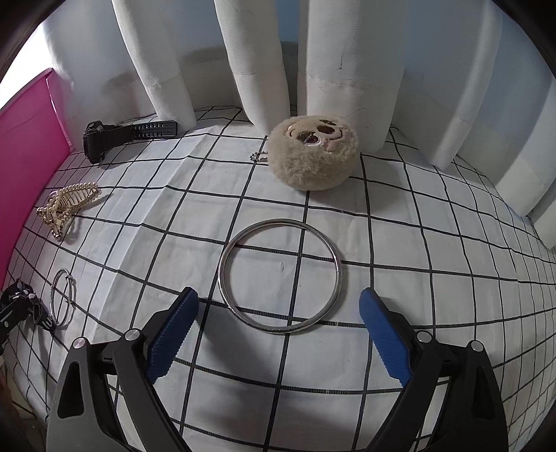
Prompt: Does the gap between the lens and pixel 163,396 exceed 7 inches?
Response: No

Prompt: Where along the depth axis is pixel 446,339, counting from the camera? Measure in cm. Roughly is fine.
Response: 10 centimetres

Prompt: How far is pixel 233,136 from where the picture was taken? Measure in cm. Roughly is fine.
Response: 20 centimetres

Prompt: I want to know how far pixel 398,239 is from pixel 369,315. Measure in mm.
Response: 69 millimetres

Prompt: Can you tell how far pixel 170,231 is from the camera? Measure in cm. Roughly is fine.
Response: 14 centimetres

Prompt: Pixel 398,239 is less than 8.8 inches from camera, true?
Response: Yes

